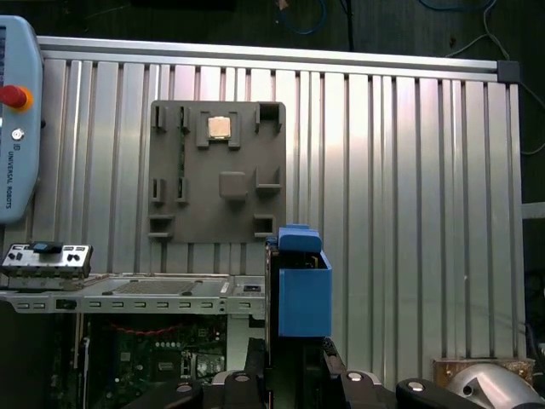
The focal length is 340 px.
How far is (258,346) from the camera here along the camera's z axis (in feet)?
0.466

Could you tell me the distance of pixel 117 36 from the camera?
4.386 feet

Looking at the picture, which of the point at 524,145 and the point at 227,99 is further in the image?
the point at 524,145

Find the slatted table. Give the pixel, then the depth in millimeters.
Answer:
[409,170], 536 millimeters

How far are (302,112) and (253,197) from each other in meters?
0.156

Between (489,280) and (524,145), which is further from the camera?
(524,145)

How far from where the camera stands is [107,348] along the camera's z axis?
0.453 metres

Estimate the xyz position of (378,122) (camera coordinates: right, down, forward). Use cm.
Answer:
(17.0, -13.9, 54.0)

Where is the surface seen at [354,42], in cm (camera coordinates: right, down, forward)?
(34.4, -69.9, 140.6)

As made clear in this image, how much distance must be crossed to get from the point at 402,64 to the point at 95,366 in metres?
0.632

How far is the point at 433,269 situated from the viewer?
0.527 m

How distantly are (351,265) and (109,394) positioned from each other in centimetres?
39.5

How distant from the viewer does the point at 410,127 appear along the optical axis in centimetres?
54.3

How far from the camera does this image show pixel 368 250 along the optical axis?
0.524 meters

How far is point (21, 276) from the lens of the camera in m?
0.373

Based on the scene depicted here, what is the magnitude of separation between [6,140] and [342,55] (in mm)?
513

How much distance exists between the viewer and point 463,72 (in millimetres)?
557

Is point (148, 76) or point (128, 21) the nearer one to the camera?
point (148, 76)
